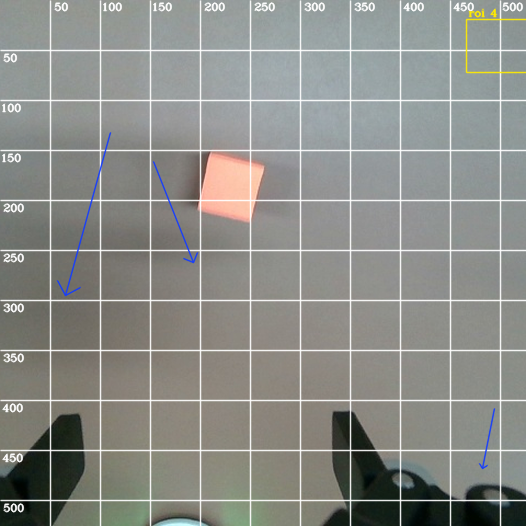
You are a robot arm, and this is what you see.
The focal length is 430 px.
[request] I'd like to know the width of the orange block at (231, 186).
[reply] 0.063 m.
